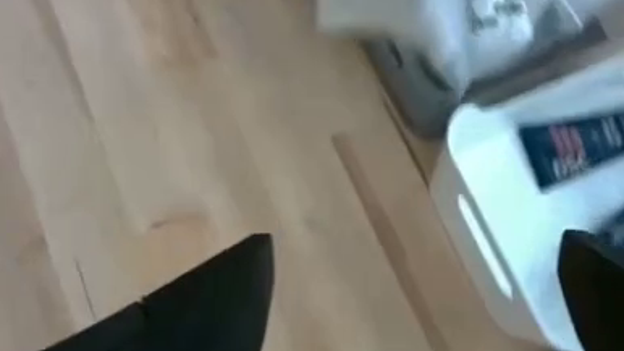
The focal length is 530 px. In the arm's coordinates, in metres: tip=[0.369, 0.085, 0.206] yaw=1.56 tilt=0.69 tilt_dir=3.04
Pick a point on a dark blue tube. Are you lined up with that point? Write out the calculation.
Dark blue tube: at (577, 143)
Spot straight below the gripper: (370, 321)
Error right in the picture ~ 0.136 m
Error up in the picture ~ 0.115 m
Picture right, in the arm's axes = (cos(yaw), sin(yaw)) = (cos(1.56), sin(1.56)) = (0.011, 1.000)
Picture up, in the arm's axes = (-sin(yaw), cos(yaw)) = (-1.000, 0.011)
Move = error right * picture right + error up * picture up = 0.136 * (0.011, 1.000) + 0.115 * (-1.000, 0.011) = (-0.114, 0.137) m
Target = tip + move = (0.369, 0.085) + (-0.114, 0.137) = (0.255, 0.222) m
Length of the move = sqrt((-0.114)**2 + 0.137**2) = 0.178 m
Lined up (within 0.02 m)? 0.178 >= 0.02, so no
